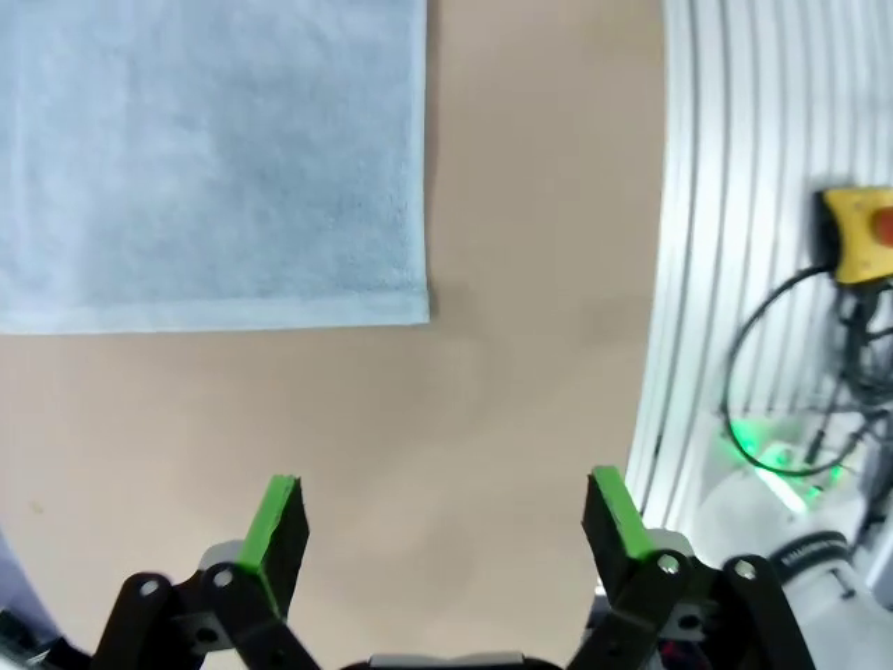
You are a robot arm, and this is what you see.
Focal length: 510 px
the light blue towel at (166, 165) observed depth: 242 millimetres
